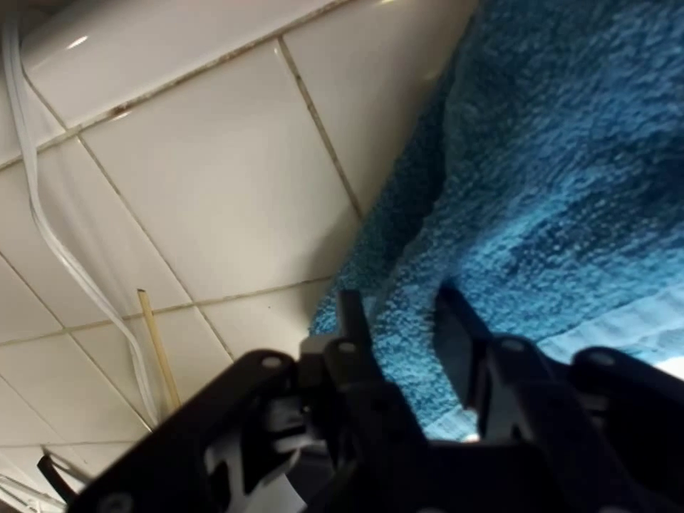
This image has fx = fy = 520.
please estimate depth for the spot at pixel (682,262)
Use centimeters. Just the number.

15.0

Along the viewing direction, how far away is the spot at pixel (276,380)? Use centimeters. Just the number.

11.3

Please tell me the depth of the spot at pixel (501,397) as seen from the camera. Use centimeters. Just the number.

11.6

Checking: how far is the spot at pixel (601,363) from the thin tan stick at (160,348)? Use centimeters. Just the number.

25.7

Does the camera see the thin tan stick at (160,348) from a shorter distance than the spot at pixel (157,444)?

no

Find the real distance, not the image one, between the spot at pixel (18,455) and the spot at pixel (276,380). Use centimeters. Just the number.

50.4

how about the spot at pixel (601,363), is it farther than 22 centimetres from the camera

no

What distance separates the spot at pixel (501,397) from the spot at pixel (682,262)? Use centimeters. Just the number.

7.3

